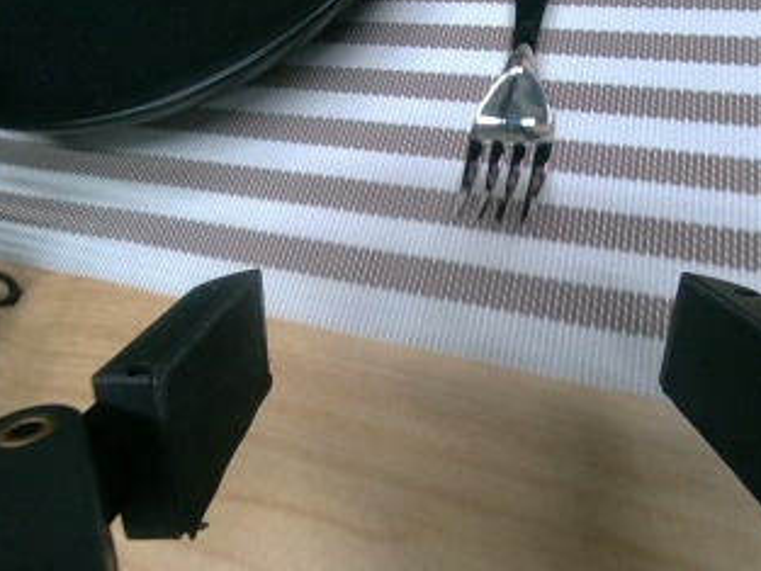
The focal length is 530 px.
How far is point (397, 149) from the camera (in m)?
0.168
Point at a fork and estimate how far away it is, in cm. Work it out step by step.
Location: (511, 129)
Edge pixels: (485, 98), (550, 110)
Size in the image = sqrt((550 - 485)^2 + (110 - 98)^2) = 66 px
Real size: about 2.0 cm
Distance from the camera = focal length * real size / size in the image = 530 * 2.0 / 66 = 16.1 cm
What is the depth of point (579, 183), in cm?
15.1
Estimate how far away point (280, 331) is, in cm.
15.0
